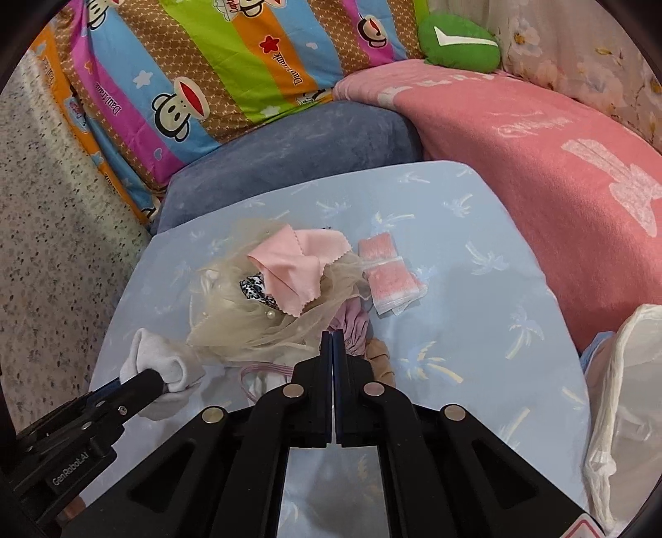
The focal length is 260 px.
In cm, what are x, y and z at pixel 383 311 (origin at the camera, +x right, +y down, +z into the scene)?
(4.3, 2.8, 21.4)

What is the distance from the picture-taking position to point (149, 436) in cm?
19.3

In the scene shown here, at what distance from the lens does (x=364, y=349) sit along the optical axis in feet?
0.587

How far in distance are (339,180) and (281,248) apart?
0.238 meters

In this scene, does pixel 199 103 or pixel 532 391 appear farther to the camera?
pixel 199 103

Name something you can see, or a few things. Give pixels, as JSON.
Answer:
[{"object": "white plastic bag", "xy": [624, 397]}, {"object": "white band", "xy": [164, 360]}]

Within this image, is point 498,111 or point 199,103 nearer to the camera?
point 498,111

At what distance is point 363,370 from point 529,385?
15.9 centimetres

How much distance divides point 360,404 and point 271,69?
91.5 centimetres

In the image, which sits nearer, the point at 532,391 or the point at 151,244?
the point at 532,391

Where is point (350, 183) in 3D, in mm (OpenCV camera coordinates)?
(26, -141, 362)

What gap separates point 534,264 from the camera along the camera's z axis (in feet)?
0.673

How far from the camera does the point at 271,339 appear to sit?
16.3cm

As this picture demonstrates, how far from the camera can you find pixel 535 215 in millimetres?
300

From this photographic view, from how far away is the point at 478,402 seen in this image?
15.3 centimetres

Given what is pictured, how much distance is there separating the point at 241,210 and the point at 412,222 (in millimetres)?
278

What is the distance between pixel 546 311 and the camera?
0.568ft

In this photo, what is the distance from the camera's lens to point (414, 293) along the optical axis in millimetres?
203
